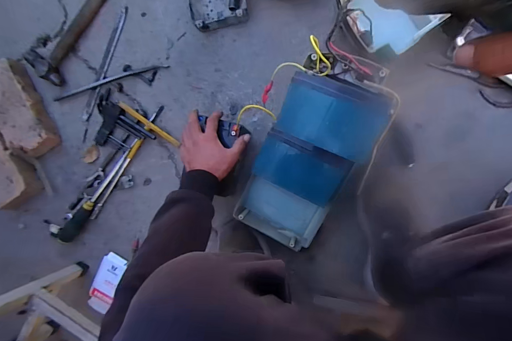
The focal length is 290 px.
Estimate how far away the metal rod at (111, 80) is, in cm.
69.5
